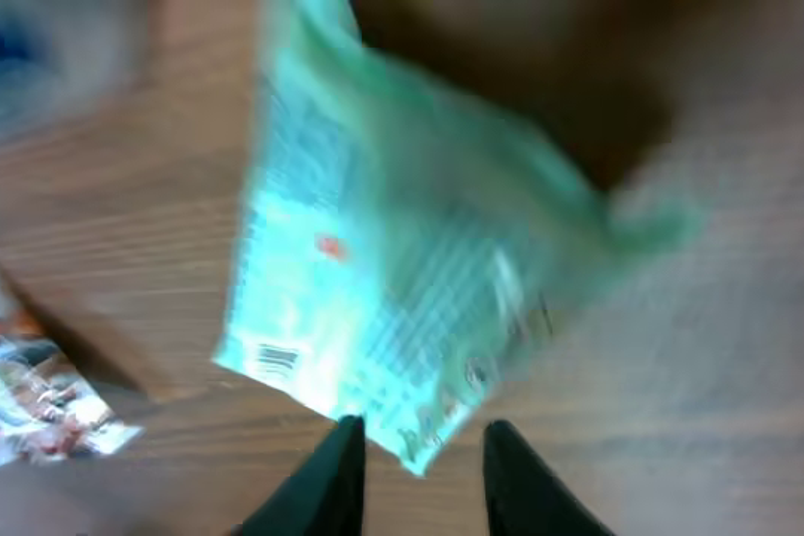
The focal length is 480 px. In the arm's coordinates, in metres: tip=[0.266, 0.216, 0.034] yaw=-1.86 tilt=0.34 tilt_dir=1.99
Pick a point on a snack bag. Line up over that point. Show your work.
Snack bag: at (34, 416)
Spot straight below the gripper: (471, 302)
Gap right in the picture ≈ -0.175 m
Gap up in the picture ≈ -0.083 m
Picture right, in the arm's axes = (cos(yaw), sin(yaw)) = (cos(-1.86), sin(-1.86)) = (-0.285, -0.958)
Picture up, in the arm's axes = (-sin(yaw), cos(yaw)) = (0.958, -0.285)
Move = gap right × picture right + gap up × picture up = -0.175 × (-0.285, -0.958) + (-0.083) × (0.958, -0.285) = (-0.030, 0.191) m
Goal = tip + move = (0.266, 0.216) + (-0.030, 0.191) = (0.236, 0.407) m
Length of the move = √((-0.030)² + 0.191²) = 0.193 m
Lined up already (within 0.02 m)? 0.193 ≥ 0.02, so no
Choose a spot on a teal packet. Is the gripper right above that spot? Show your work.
Teal packet: at (431, 198)
Spot straight below the gripper: (471, 302)
Gap right in the picture ≈ -0.007 m
Gap up in the picture ≈ 0.040 m
Picture right, in the arm's axes = (cos(yaw), sin(yaw)) = (cos(-1.86), sin(-1.86)) = (-0.285, -0.958)
Picture up, in the arm's axes = (-sin(yaw), cos(yaw)) = (0.958, -0.285)
Move = gap right × picture right + gap up × picture up = -0.007 × (-0.285, -0.958) + 0.040 × (0.958, -0.285) = (0.040, -0.005) m
Goal = tip + move = (0.266, 0.216) + (0.040, -0.005) = (0.306, 0.211) m
Length of the move = √(0.040² + (-0.005)²) = 0.040 m
Lined up (within 0.02 m)? 0.040 ≥ 0.02, so no
